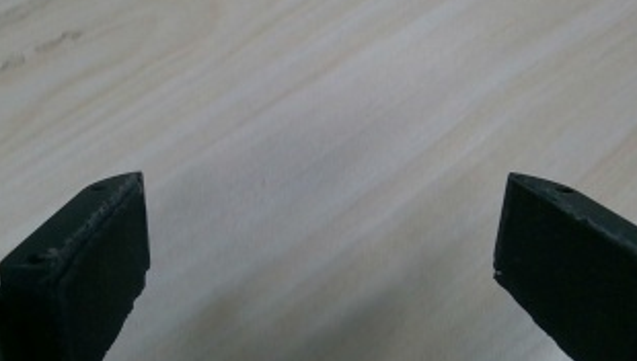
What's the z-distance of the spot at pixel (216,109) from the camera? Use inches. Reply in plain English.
6.1 in from the camera.
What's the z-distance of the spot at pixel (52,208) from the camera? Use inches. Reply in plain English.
5.4 in from the camera.
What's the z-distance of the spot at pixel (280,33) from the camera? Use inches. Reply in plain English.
6.7 in from the camera.
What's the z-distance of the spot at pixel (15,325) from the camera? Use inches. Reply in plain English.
2.4 in from the camera.
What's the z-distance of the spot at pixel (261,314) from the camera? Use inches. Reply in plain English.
5.1 in from the camera.
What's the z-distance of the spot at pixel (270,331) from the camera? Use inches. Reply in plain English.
5.0 in from the camera.
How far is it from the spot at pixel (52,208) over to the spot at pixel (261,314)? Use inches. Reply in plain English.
Close to 3.0 in.
